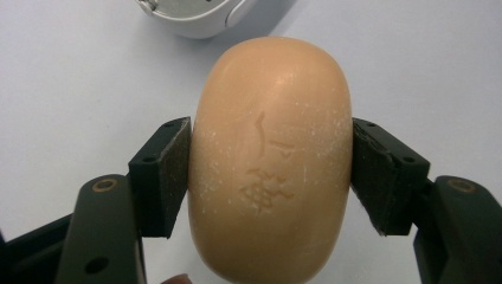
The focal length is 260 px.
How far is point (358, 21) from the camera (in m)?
0.202
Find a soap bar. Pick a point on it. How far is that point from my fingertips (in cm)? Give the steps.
Where the fingertips would meet: pixel (262, 131), depth ≈ 10.8 cm
Soap bar: pixel (270, 150), depth ≈ 8.0 cm
Forward = object depth - fingertip depth = 8.0 - 10.8 = -2.8 cm
Right of the fingertips ≈ 0.1 cm
Down from the fingertips ≈ 0.7 cm
Distance = √(forward² + right² + down²) = √((-2.8)² + 0.1² + 0.7²) = 2.9 cm
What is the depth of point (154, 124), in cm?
19.5
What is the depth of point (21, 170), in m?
0.192
